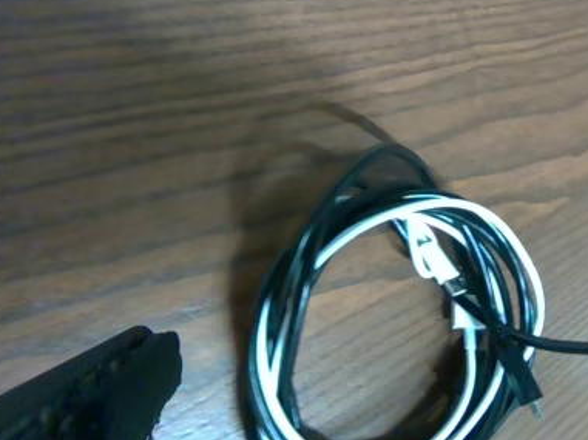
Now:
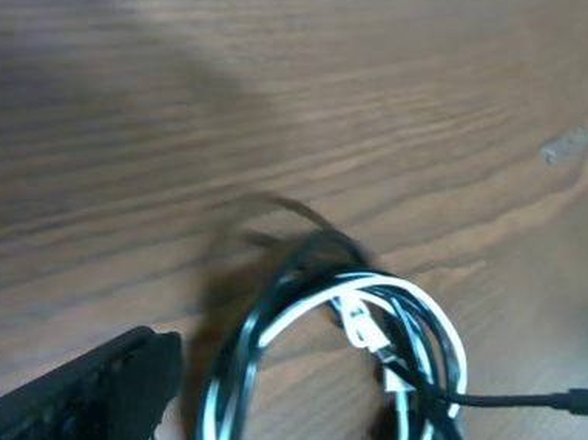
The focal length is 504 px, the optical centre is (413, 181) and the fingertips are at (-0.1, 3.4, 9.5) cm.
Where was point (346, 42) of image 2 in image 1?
out of view
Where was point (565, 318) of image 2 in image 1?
out of view
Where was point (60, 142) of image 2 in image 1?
[112, 36]
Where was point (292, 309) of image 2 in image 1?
[353, 229]
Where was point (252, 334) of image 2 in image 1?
[307, 255]
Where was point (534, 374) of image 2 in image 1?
out of view
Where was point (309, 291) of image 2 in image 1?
[371, 210]
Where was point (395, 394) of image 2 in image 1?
[464, 331]
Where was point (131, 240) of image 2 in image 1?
[184, 144]
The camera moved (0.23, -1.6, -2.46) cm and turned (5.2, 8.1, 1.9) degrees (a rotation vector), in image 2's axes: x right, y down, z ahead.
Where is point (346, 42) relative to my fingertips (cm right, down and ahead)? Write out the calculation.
Match in image 1: out of view, so can't triangulate
Depth ~ 27.1 cm
Right of the camera = (x - centre x) * depth / focal length = (346 - 413) * 27.1 / 504 = -3.6 cm
Down from the camera = (y - centre y) * depth / focal length = (42 - 181) * 27.1 / 504 = -7.5 cm
From the fingertips = (right, down, depth) - fingertips = (-3.6, -7.5, 27.1) - (-0.1, 3.4, 9.5) = (-3.5, -10.9, 17.6) cm
Would closing now pinch that exact spot? no
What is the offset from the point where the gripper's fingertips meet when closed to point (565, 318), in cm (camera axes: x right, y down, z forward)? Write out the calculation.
Match in image 1: out of view, so can't triangulate
Depth ~ 33.2 cm
Right of the camera = (x - centre x) * depth / focal length = (565 - 413) * 33.2 / 504 = 10.0 cm
Down from the camera = (y - centre y) * depth / focal length = (318 - 181) * 33.2 / 504 = 9.0 cm
From the fingertips = (right, down, depth) - fingertips = (10.0, 9.0, 33.2) - (-0.1, 3.4, 9.5) = (10.1, 5.6, 23.7) cm
Would closing now pinch that exact spot? no
